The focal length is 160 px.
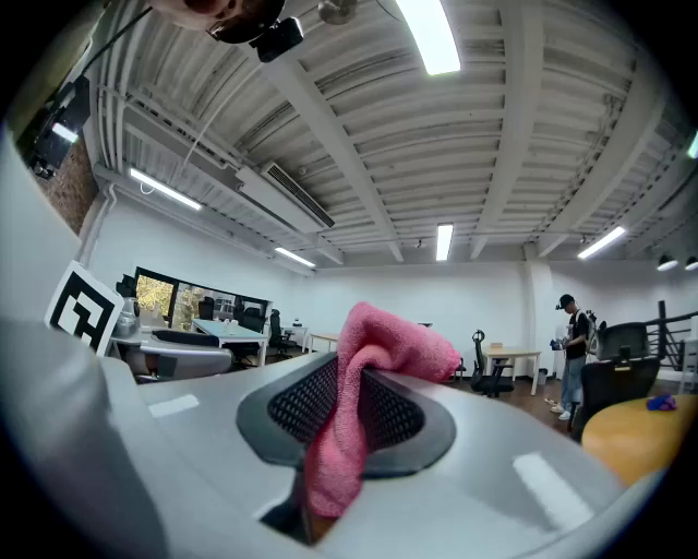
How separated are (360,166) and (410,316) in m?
3.160

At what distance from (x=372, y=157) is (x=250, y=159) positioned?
1.561 m

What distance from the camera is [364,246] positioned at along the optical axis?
13.369ft

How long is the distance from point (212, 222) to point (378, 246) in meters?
3.808

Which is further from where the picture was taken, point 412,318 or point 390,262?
point 390,262

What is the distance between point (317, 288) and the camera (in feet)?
16.231

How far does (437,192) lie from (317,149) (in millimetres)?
1700

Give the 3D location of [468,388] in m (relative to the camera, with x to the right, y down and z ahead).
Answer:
(2.160, 2.093, 2.252)

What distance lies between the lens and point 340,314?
4.375 metres

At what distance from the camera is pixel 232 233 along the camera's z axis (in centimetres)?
290.1

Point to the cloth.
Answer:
(347, 413)

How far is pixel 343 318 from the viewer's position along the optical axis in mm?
4321

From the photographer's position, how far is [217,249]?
10.574 feet

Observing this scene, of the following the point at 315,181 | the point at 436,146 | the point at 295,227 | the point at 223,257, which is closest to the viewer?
the point at 436,146

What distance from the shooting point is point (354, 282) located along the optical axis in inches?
174.62

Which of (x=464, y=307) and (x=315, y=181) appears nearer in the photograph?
(x=315, y=181)

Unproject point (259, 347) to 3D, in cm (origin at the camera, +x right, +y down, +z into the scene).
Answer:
(-155.1, 126.3, 245.2)

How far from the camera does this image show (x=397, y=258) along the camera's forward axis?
12.285ft
